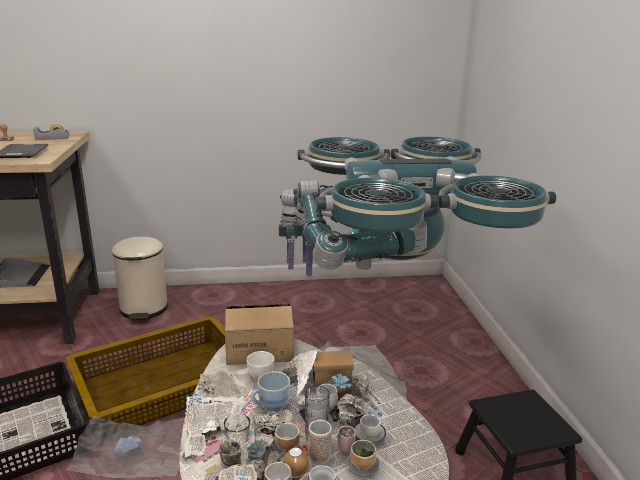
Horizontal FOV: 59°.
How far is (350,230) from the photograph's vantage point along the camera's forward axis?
5.686 ft

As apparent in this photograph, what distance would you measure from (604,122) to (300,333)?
164.9cm

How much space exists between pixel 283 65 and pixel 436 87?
2.747 feet

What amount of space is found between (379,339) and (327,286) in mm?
617

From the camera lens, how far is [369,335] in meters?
2.819

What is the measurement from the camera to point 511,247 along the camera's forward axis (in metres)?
2.603

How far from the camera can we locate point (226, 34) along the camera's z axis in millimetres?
2814

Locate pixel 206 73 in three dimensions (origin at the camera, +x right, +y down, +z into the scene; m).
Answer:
(-0.579, -0.850, 2.872)

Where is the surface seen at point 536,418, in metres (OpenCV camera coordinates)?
(0.734, 0.605, 1.908)

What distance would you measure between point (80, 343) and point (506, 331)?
6.687 ft

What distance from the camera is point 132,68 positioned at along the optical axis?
2.817 meters

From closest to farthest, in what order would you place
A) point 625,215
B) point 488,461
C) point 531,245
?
point 625,215 < point 488,461 < point 531,245

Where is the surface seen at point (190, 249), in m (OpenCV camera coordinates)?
(-0.742, 0.054, 3.224)

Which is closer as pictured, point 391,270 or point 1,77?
point 1,77

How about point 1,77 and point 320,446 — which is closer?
point 320,446

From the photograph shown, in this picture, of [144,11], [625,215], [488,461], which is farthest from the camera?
[144,11]

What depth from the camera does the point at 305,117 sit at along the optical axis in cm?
302.3

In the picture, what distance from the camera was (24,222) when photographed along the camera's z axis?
3.040 m

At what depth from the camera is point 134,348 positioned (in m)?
2.670

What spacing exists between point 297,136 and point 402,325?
1154 mm

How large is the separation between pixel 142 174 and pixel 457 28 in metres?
1.839

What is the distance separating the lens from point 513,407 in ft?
6.426

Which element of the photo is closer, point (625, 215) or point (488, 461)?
point (625, 215)
